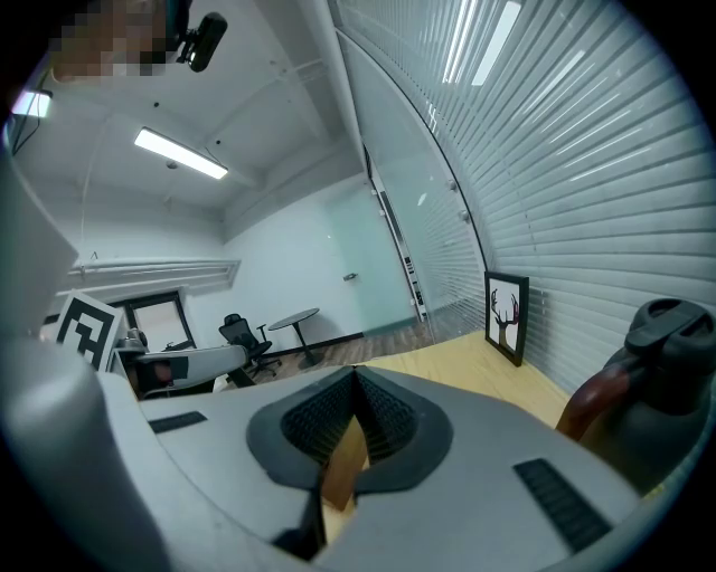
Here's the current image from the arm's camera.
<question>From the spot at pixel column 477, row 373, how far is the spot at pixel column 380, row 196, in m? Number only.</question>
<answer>2.52</answer>
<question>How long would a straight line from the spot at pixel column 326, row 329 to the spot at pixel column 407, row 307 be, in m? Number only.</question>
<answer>1.39</answer>
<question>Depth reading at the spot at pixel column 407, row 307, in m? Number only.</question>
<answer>2.50</answer>
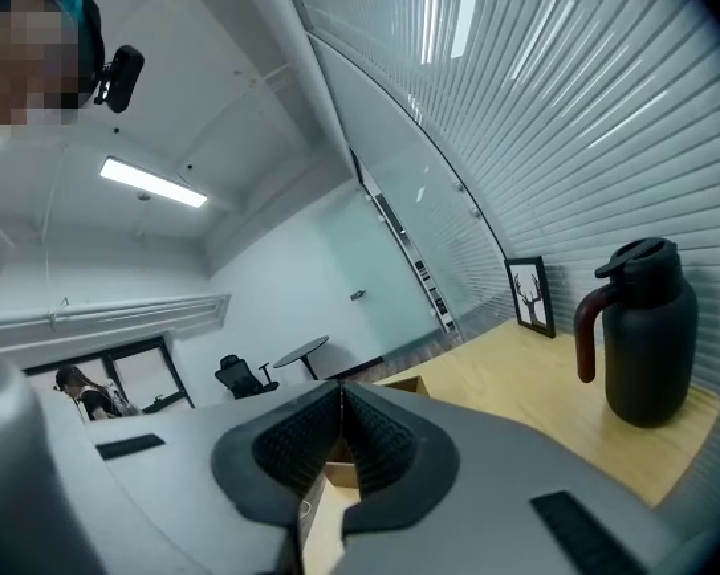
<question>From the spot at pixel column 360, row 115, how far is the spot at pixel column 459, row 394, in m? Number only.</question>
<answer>1.40</answer>
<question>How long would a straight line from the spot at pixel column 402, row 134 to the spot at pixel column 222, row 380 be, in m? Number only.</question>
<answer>3.28</answer>
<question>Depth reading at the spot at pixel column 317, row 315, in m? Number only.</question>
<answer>2.84</answer>
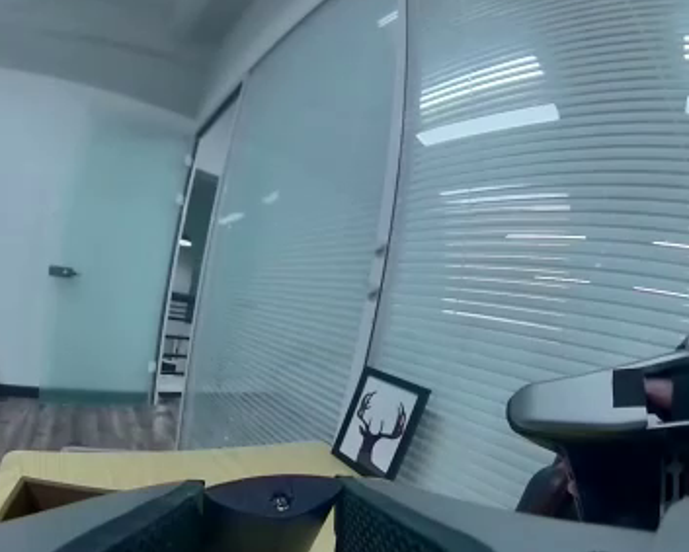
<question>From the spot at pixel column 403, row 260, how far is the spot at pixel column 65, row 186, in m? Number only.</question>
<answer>2.38</answer>
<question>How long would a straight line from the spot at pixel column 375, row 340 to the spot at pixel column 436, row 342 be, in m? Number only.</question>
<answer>0.13</answer>
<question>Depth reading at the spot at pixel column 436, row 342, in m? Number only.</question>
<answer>0.58</answer>
